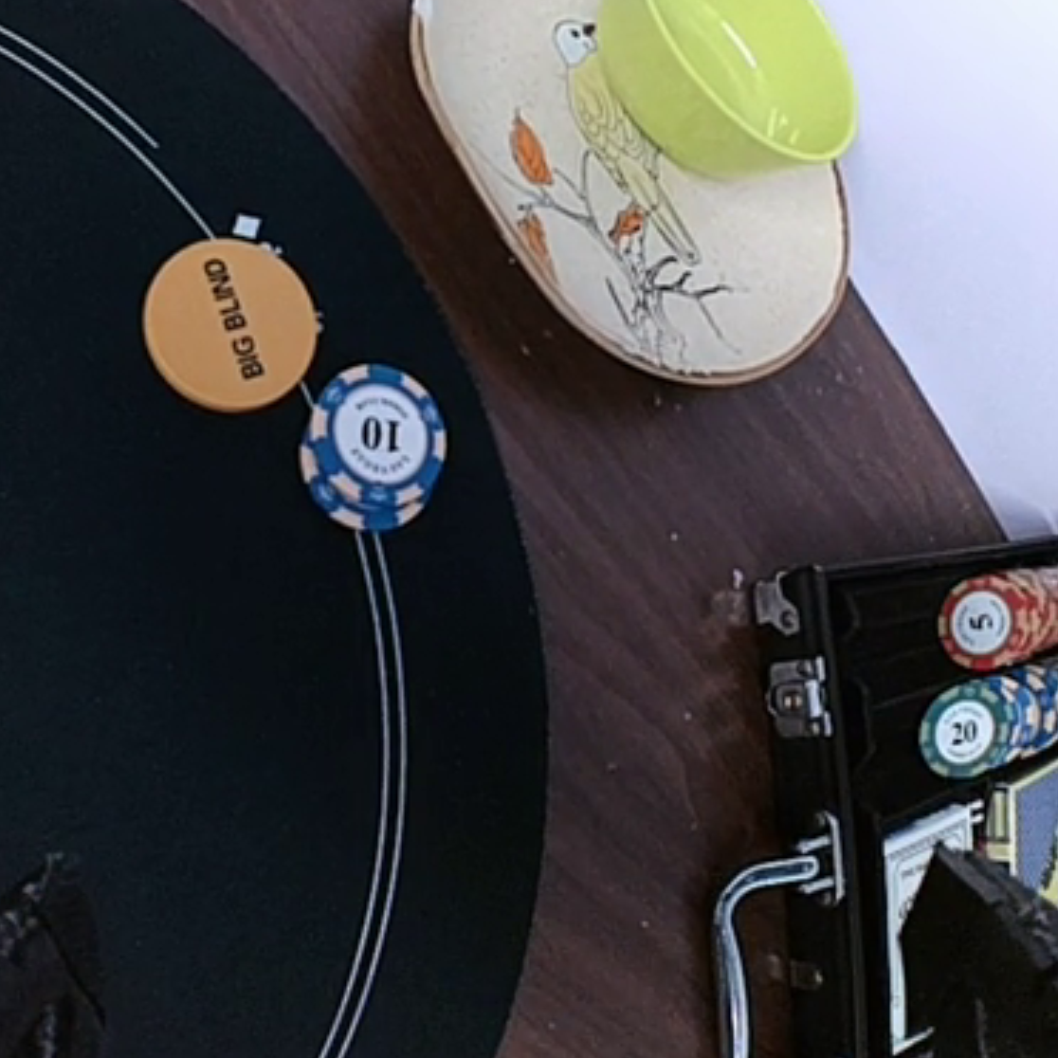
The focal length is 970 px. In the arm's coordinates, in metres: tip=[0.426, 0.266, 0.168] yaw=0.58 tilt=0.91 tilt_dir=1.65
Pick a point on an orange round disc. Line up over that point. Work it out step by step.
Orange round disc: pixel (231, 322)
Where the gripper would land: (187, 822)
Gap right in the image ≈ 0.002 m
Gap up in the image ≈ 0.129 m
Image right, in the arm's axes = (cos(yaw), sin(yaw)) = (cos(0.58), sin(0.58)) = (0.836, 0.548)
Image up, in the arm's axes = (-sin(yaw), cos(yaw)) = (-0.548, 0.836)
Move = gap right × image right + gap up × image up = 0.002 × (0.836, 0.548) + 0.129 × (-0.548, 0.836) = (-0.069, 0.109) m
New position = tip + move = (0.426, 0.266) + (-0.069, 0.109) = (0.357, 0.375) m
Length of the move = √((-0.069)² + 0.109²) = 0.129 m
Lined up before the move (within 0.02 m)? 0.129 ≥ 0.02, so no
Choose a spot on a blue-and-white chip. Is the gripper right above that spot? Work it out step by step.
Blue-and-white chip: pixel (373, 447)
Where the gripper would land: (187, 822)
Gap right in the image ≈ 0.045 m
Gap up in the image ≈ 0.102 m
Image right, in the arm's axes = (cos(yaw), sin(yaw)) = (cos(0.58), sin(0.58)) = (0.836, 0.548)
Image up, in the arm's axes = (-sin(yaw), cos(yaw)) = (-0.548, 0.836)
Move = gap right × image right + gap up × image up = 0.045 × (0.836, 0.548) + 0.102 × (-0.548, 0.836) = (-0.018, 0.110) m
New position = tip + move = (0.426, 0.266) + (-0.018, 0.110) = (0.408, 0.376) m
Length of the move = √((-0.018)² + 0.110²) = 0.111 m
Lined up (within 0.02 m)? 0.111 ≥ 0.02, so no
